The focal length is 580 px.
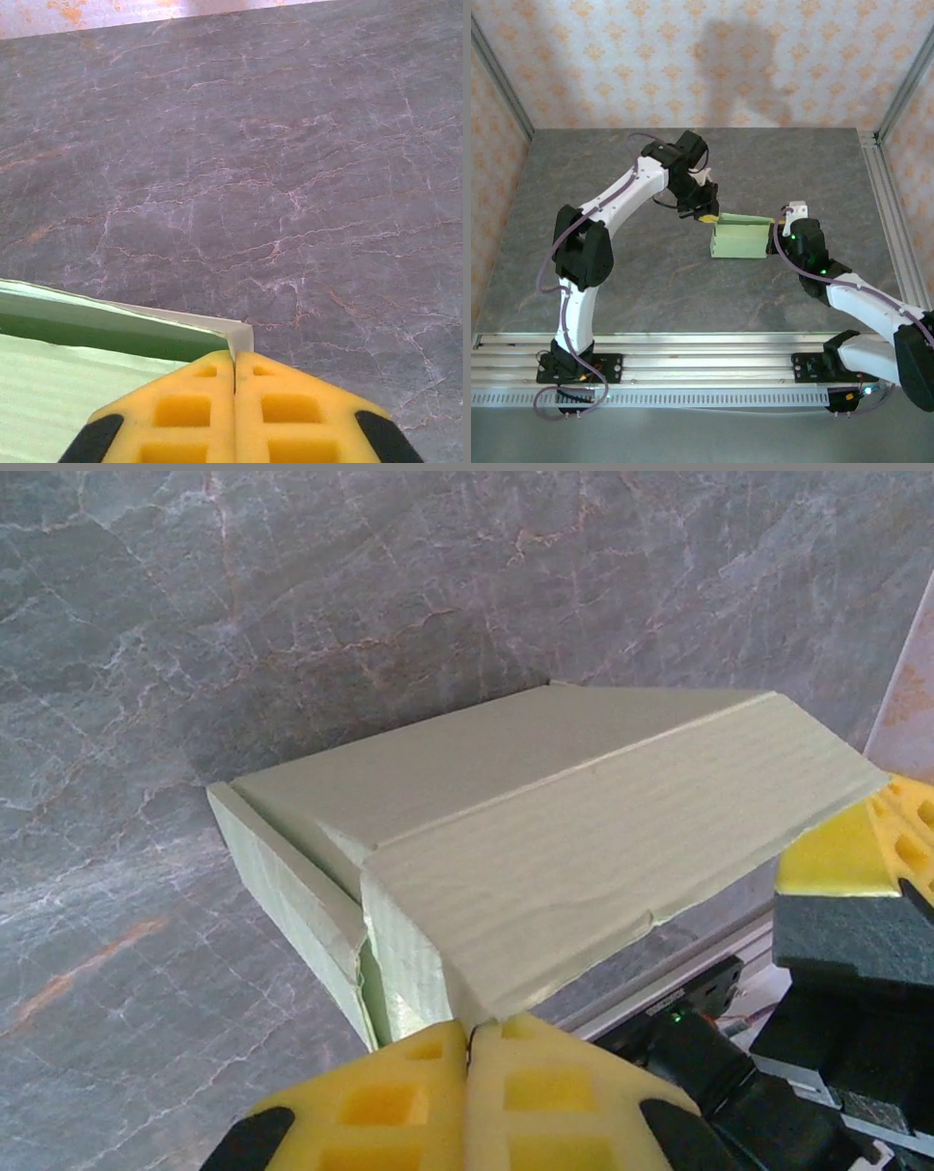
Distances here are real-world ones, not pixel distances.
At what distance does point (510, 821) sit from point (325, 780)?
0.227ft

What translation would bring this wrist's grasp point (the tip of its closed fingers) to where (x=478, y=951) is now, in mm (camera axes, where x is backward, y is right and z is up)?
(-2, 2, 13)

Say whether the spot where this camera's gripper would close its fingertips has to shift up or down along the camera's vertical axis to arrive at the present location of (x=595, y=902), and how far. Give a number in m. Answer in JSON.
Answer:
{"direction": "up", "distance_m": 0.020}

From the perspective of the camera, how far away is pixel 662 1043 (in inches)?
17.86

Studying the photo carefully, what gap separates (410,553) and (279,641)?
0.179ft

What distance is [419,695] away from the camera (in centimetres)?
22.2

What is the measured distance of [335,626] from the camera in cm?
19.3

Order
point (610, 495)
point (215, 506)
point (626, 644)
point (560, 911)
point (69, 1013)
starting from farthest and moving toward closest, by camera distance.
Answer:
point (626, 644) > point (610, 495) > point (69, 1013) > point (215, 506) > point (560, 911)

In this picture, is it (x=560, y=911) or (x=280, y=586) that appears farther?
(x=280, y=586)

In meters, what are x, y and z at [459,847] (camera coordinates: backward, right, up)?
(-0.115, 0.000, -0.005)

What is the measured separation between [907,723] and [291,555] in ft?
1.887

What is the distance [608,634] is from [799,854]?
0.135 meters

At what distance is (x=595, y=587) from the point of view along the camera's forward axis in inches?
9.70

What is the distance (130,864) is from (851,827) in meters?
0.224

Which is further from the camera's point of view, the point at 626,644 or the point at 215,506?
the point at 626,644

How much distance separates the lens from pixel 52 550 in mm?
145

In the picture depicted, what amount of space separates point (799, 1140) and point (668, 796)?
0.362 metres

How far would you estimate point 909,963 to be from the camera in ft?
0.526

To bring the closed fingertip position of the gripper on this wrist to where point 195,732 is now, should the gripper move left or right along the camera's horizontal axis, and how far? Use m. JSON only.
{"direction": "left", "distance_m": 0.086}

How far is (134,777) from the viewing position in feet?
0.585

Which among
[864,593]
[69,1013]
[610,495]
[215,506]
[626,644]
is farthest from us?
[864,593]

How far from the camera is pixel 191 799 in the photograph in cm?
19.1

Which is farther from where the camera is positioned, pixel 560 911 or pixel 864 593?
pixel 864 593

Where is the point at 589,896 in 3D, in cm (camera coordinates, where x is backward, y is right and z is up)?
(-10.7, 2.4, -1.4)

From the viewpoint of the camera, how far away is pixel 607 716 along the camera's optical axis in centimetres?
17.3

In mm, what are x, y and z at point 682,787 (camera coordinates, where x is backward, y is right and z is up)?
(-137, 53, 8)

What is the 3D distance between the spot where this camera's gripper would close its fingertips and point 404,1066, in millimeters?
23
